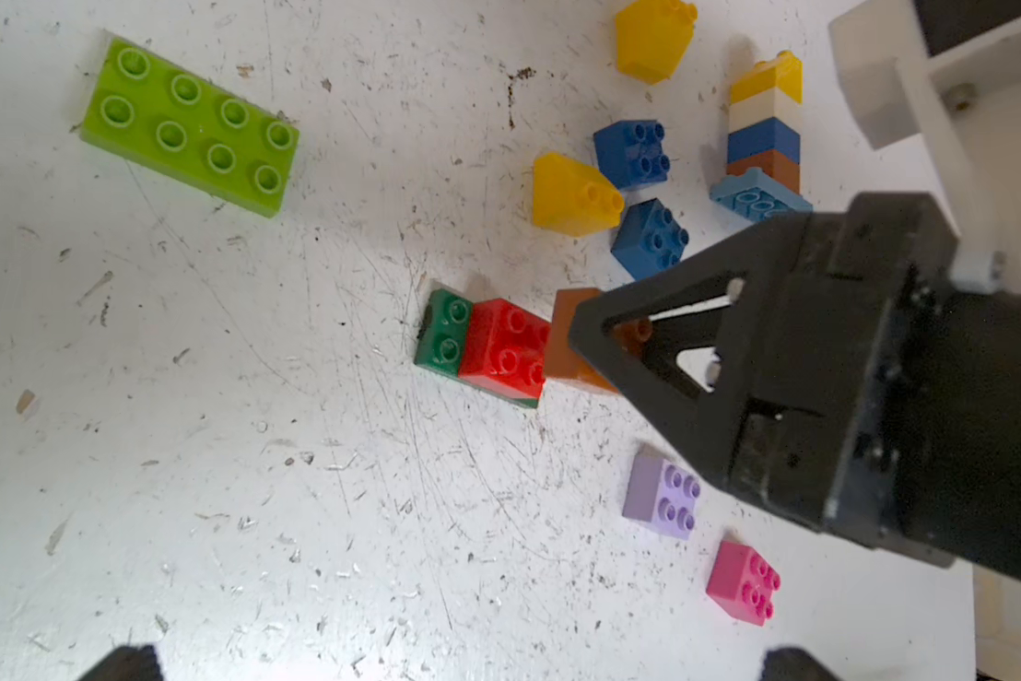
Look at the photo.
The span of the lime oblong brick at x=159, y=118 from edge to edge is 3.3 centimetres.
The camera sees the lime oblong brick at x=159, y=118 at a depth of 19.9 centimetres.
